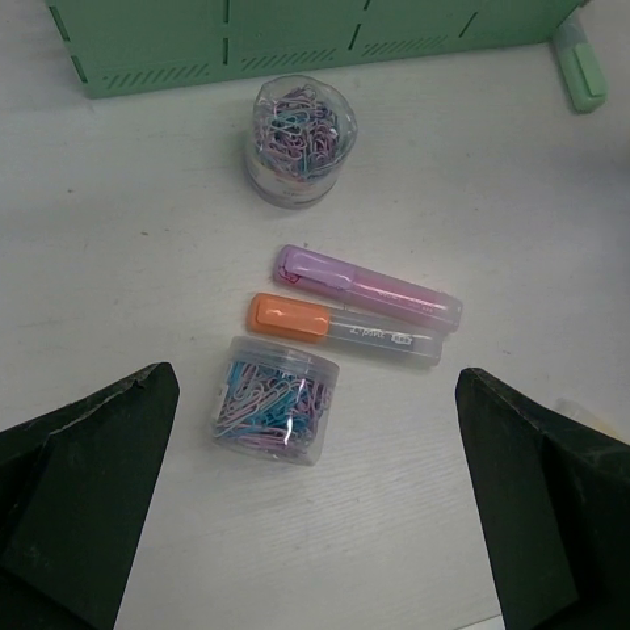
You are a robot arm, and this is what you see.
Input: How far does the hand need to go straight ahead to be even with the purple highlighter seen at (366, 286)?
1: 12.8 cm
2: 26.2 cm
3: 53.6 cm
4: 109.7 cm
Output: 1
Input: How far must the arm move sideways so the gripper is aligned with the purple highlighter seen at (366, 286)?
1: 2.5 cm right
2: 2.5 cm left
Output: 1
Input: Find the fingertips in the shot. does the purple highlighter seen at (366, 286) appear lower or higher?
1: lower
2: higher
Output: 2
